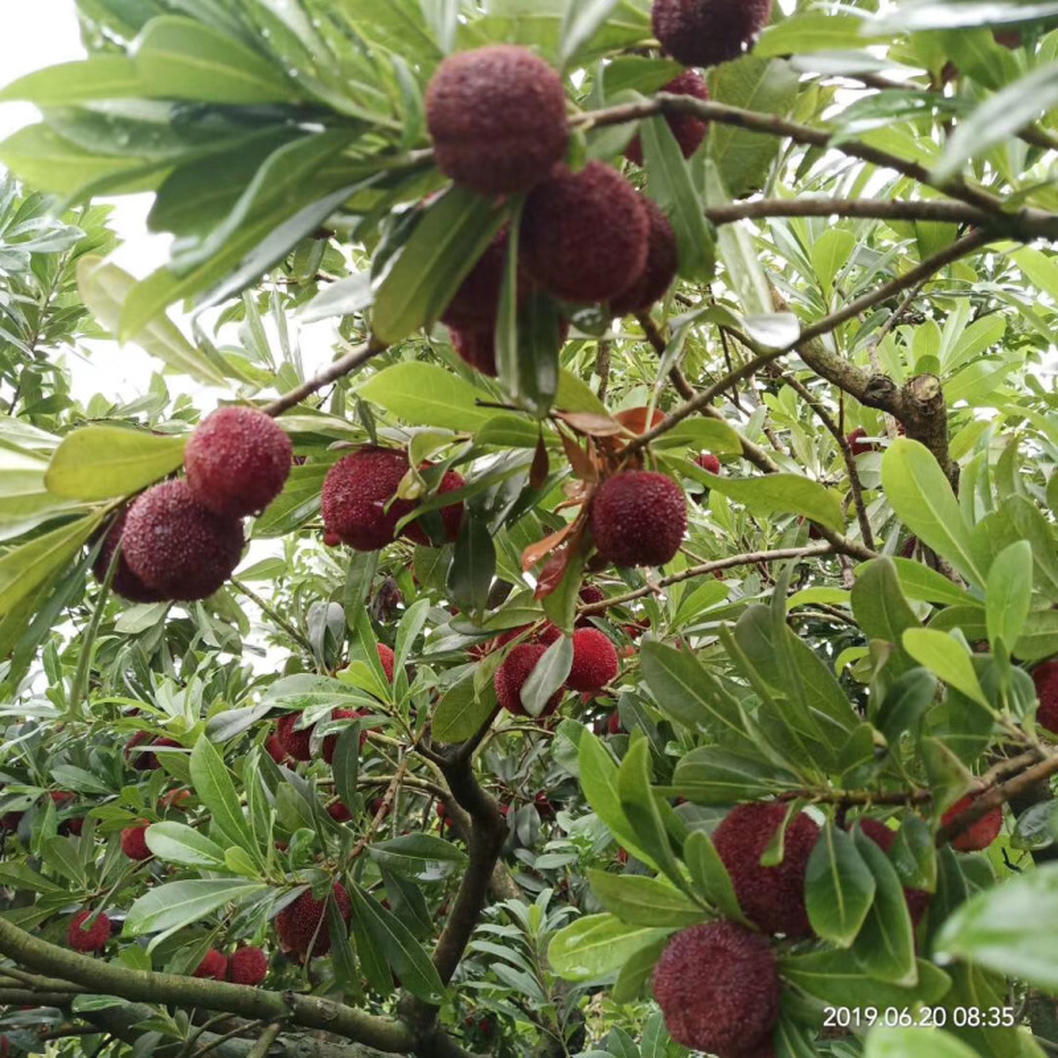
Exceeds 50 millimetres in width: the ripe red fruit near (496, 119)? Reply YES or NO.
NO.

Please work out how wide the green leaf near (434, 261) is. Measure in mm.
15

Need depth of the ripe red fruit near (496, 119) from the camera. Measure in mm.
298

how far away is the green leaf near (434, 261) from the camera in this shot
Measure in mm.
330

